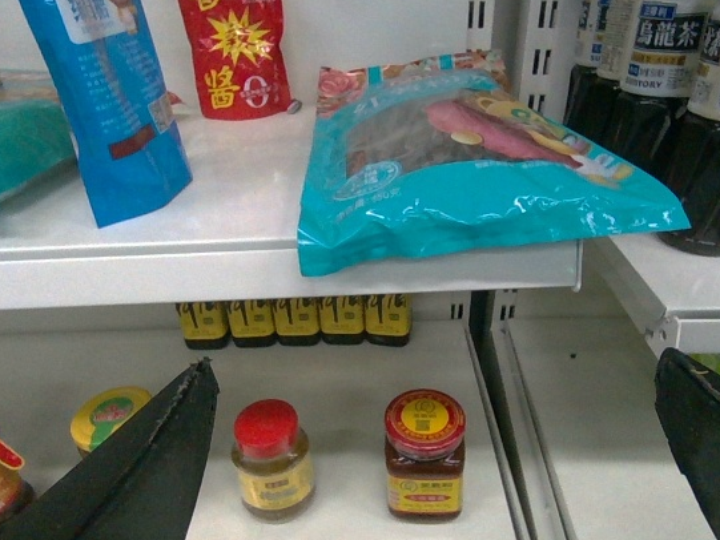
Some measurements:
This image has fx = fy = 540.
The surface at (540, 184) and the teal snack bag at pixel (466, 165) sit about 4.3 centimetres from each other.
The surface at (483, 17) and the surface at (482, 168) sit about 36.0 centimetres from each other.
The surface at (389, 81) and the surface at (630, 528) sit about 49.2 centimetres from each other.
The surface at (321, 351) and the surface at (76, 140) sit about 45.7 centimetres from each other.
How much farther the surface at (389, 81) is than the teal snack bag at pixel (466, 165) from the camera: 23.8 centimetres.
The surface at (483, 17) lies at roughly 57.6 centimetres from the camera.
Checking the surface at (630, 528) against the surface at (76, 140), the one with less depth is the surface at (76, 140).
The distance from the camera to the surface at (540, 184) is 28.7 centimetres.
